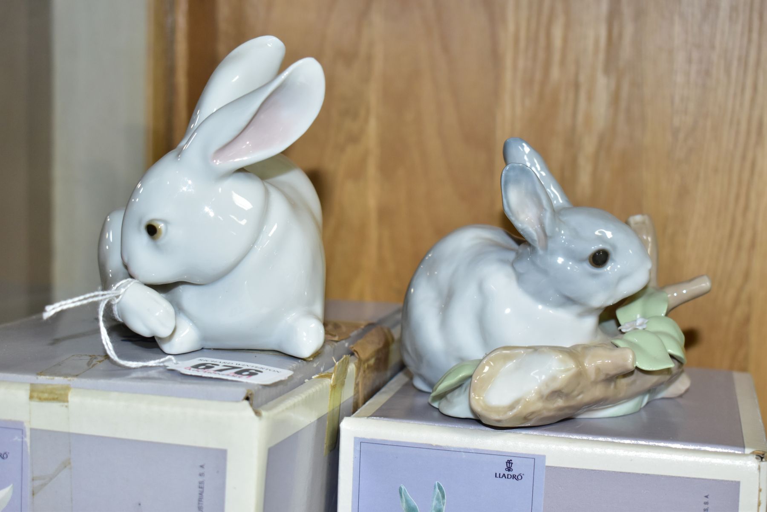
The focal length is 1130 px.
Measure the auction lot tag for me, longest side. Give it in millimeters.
49
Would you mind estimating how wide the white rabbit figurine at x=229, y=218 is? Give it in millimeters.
80
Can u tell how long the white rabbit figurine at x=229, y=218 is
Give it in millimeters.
132
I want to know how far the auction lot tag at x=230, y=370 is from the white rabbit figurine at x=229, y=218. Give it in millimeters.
61
